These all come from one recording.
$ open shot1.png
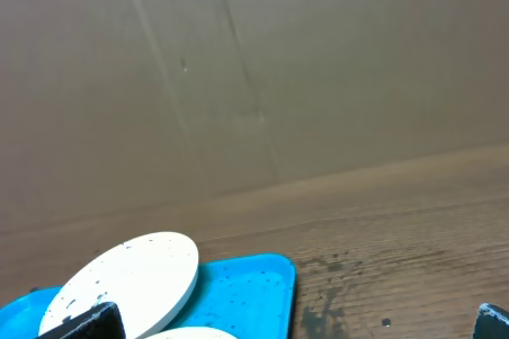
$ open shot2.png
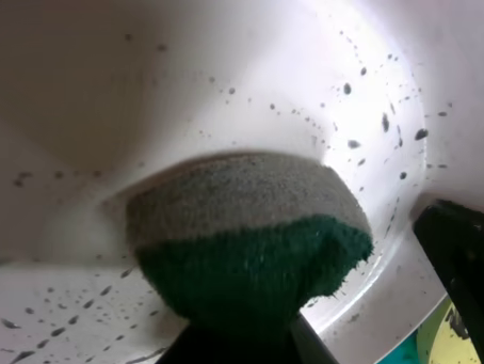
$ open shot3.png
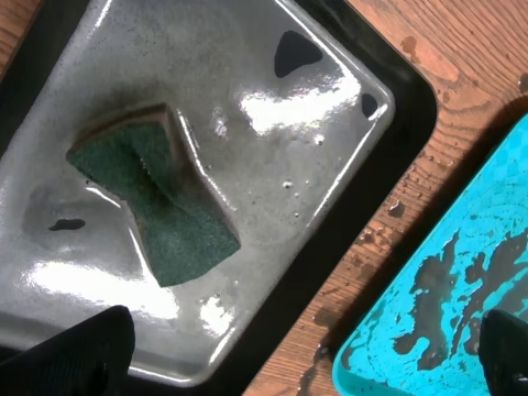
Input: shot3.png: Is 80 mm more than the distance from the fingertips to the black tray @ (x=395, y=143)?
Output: no
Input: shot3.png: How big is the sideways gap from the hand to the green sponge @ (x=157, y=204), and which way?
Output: 75 mm to the left
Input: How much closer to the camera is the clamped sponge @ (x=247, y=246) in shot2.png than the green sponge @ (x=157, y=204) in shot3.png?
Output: 110 mm
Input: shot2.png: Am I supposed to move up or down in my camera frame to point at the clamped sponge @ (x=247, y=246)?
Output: up
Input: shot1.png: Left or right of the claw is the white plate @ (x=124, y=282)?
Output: left
